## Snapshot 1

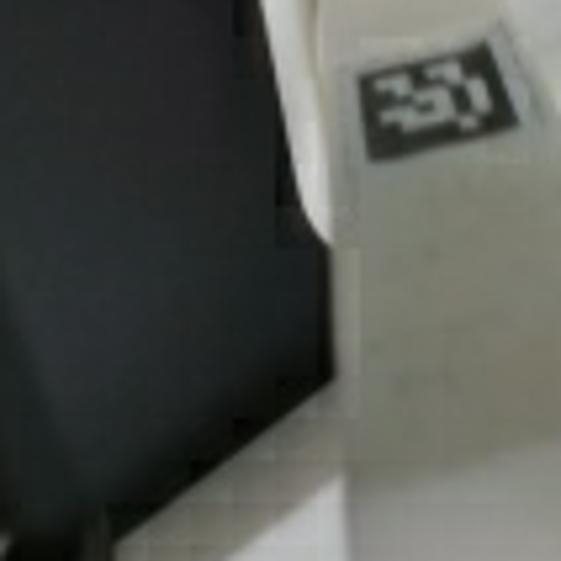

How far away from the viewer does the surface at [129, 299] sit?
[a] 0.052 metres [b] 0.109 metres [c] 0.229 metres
[c] 0.229 metres
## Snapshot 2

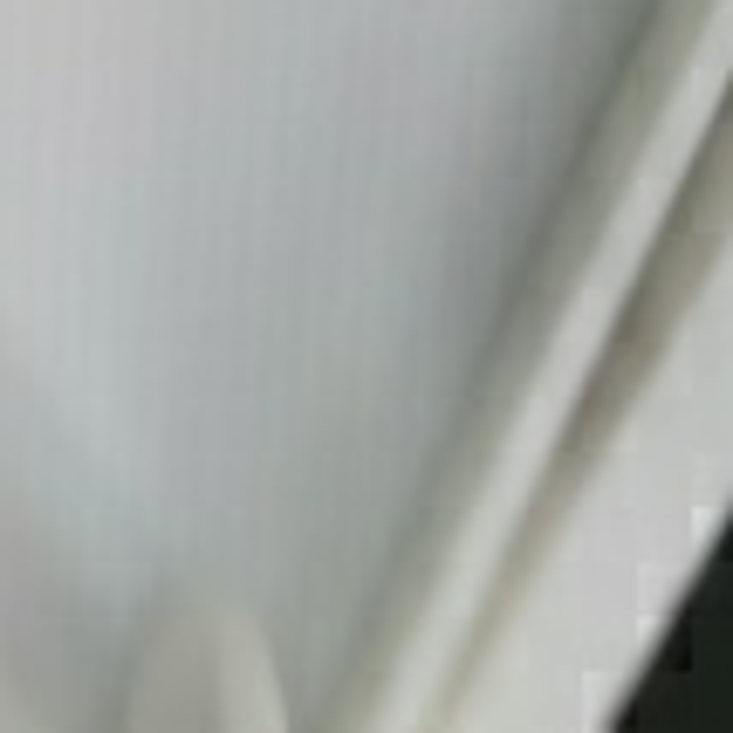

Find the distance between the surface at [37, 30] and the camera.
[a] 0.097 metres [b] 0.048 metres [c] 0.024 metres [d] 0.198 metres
[d] 0.198 metres
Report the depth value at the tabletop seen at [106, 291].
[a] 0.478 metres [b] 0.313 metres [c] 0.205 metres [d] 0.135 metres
[c] 0.205 metres
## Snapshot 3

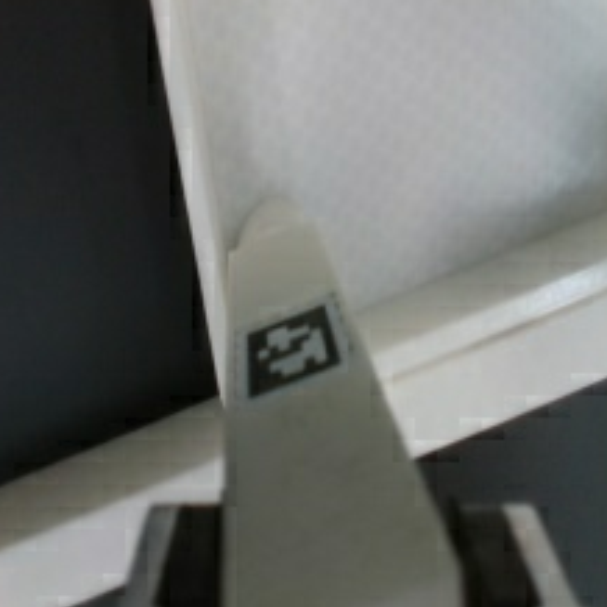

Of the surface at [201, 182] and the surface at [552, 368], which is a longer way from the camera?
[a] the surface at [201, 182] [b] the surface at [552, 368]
[b] the surface at [552, 368]
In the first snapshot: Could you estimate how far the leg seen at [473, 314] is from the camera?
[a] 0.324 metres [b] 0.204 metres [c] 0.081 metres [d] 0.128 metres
[c] 0.081 metres
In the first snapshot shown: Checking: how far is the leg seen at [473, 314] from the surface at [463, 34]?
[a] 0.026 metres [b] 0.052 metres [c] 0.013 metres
[b] 0.052 metres
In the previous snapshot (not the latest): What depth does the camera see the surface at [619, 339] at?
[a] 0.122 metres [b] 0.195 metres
[b] 0.195 metres
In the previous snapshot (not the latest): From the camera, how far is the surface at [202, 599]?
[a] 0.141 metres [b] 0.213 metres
[b] 0.213 metres
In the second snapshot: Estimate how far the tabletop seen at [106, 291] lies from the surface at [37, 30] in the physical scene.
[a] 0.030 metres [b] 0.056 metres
[a] 0.030 metres
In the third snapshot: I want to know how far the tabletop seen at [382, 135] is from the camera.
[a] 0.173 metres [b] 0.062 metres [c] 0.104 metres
[a] 0.173 metres
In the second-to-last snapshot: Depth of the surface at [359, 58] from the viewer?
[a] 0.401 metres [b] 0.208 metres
[b] 0.208 metres
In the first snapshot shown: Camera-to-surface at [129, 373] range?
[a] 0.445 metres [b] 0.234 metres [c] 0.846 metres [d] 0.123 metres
[b] 0.234 metres
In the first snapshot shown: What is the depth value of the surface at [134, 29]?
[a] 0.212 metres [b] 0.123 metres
[a] 0.212 metres
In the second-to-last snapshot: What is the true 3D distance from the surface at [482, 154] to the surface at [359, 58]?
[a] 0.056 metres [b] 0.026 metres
[b] 0.026 metres
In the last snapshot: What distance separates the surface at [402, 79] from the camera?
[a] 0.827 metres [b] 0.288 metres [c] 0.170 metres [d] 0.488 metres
[c] 0.170 metres
